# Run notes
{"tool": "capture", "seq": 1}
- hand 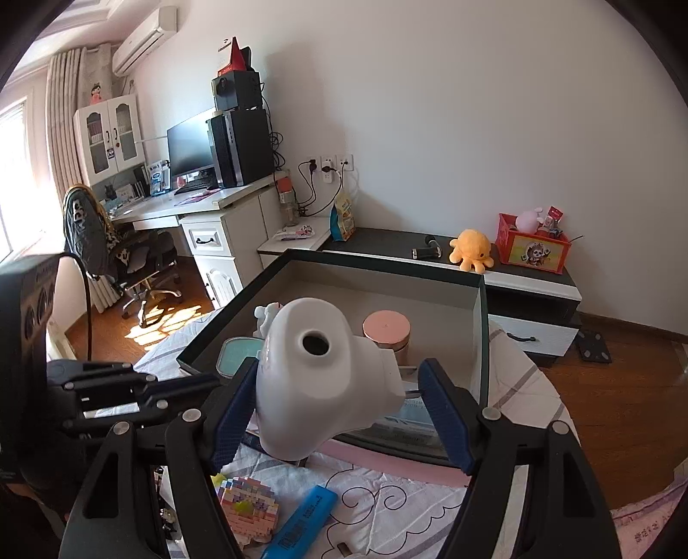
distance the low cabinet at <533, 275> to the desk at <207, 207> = 55.4 inches
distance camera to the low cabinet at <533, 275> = 35.3 inches
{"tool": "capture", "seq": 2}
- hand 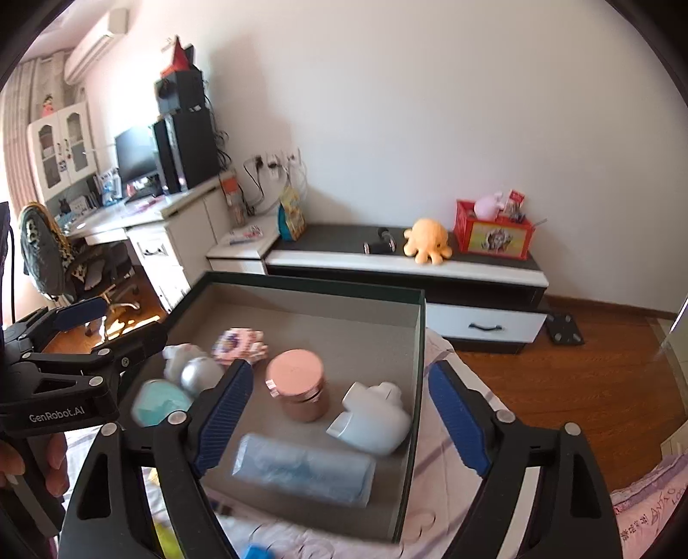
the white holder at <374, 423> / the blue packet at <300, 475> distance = 2.5 inches
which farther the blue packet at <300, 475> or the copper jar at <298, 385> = The copper jar
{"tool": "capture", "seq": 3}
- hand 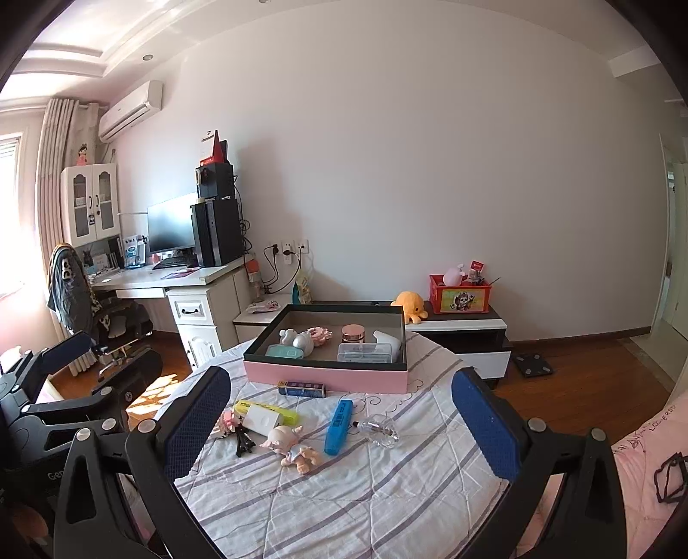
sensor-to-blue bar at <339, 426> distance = 13.1 inches
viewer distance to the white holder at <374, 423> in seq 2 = 6.7 inches
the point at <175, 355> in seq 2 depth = 8.8 inches
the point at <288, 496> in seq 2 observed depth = 6.5 inches
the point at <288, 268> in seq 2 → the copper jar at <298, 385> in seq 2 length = 35.7 inches
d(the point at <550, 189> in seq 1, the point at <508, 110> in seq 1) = 16.5 inches
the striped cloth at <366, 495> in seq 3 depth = 9.2 inches
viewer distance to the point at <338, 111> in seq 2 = 37.7 inches
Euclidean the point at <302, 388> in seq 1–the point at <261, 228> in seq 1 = 49.4 inches
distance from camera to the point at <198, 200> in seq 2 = 39.5 inches
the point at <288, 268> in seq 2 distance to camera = 41.9 inches
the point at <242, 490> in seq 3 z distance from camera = 9.3 inches
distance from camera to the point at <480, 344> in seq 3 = 49.5 inches
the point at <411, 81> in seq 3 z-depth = 46.4 inches
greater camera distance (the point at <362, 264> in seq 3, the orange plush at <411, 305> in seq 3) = The point at <362, 264> in seq 3
